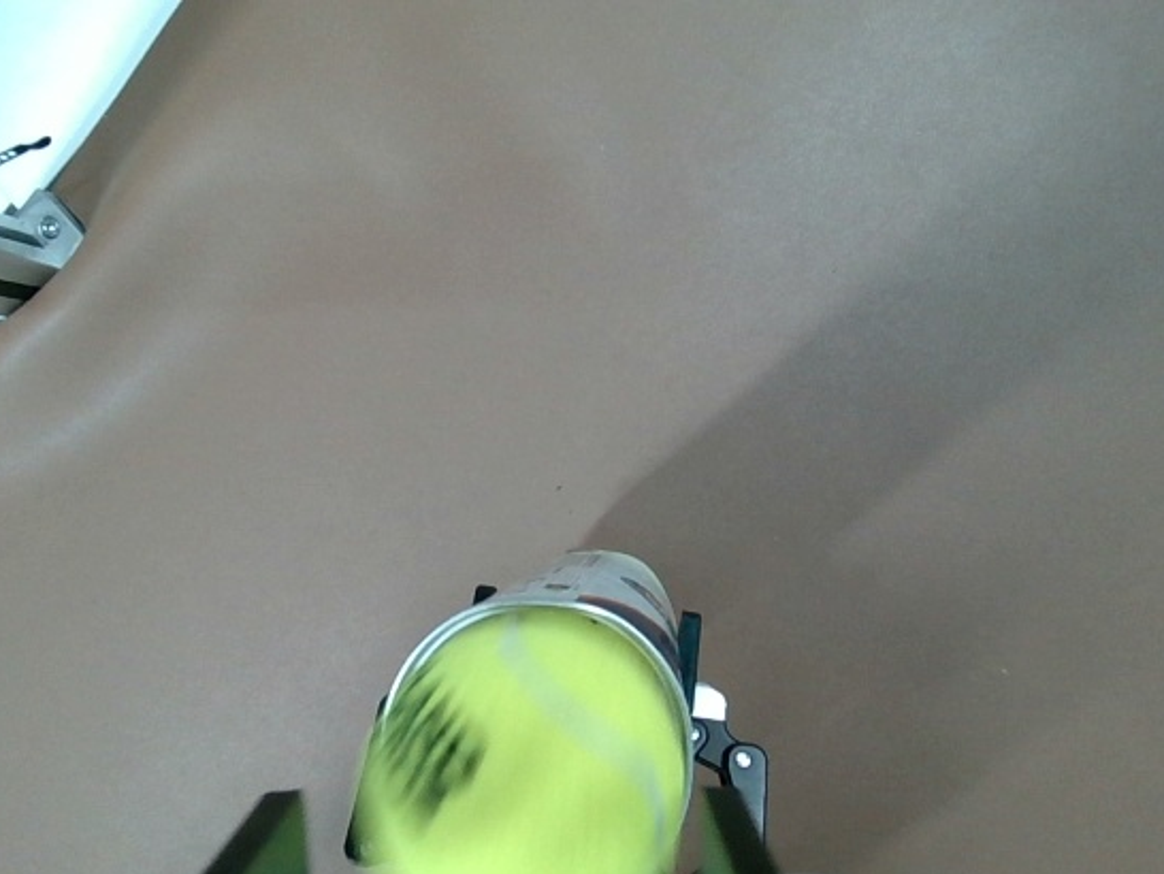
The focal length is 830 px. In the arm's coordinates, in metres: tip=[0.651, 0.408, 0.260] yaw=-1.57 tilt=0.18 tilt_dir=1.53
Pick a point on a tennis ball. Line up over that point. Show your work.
Tennis ball: at (525, 783)
Spot straight below the gripper: (502, 815)
Offset right in the picture: about 0.007 m
Offset up in the picture: about 0.011 m
Picture right, in the arm's axes = (cos(yaw), sin(yaw)) = (cos(-1.57), sin(-1.57)) = (0.001, -1.000)
Picture up, in the arm's axes = (-sin(yaw), cos(yaw)) = (1.000, 0.001)
Move = offset right * picture right + offset up * picture up = 0.007 * (0.001, -1.000) + 0.011 * (1.000, 0.001) = (0.011, -0.007) m
Target = tip + move = (0.651, 0.408) + (0.011, -0.007) = (0.662, 0.401) m
Length of the move = sqrt(0.011^2 + (-0.007)^2) = 0.013 m
Already lined up (within 0.02 m)? 0.013 < 0.02, so yes
